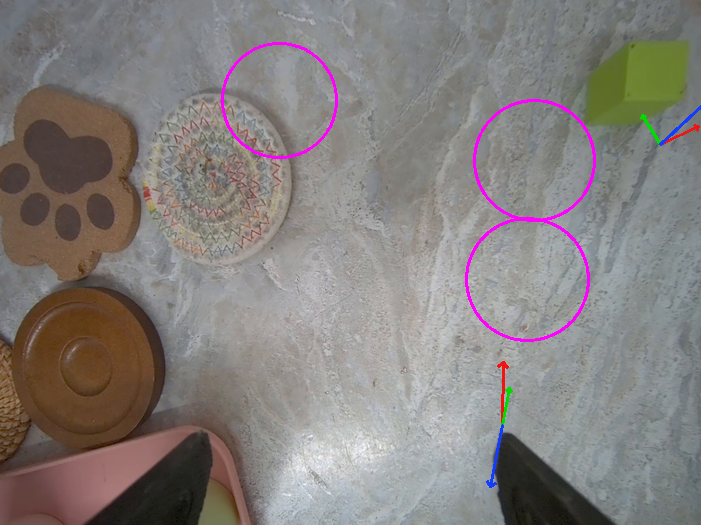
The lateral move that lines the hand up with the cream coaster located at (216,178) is 0.094 metres left.
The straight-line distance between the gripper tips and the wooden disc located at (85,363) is 0.237 metres.
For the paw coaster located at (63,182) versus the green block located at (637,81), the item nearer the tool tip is the green block.
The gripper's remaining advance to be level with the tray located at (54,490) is 0.071 metres.
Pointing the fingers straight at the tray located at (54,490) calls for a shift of 0.229 metres left and 0.152 metres down.
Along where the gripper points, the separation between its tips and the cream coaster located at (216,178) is 0.152 metres.
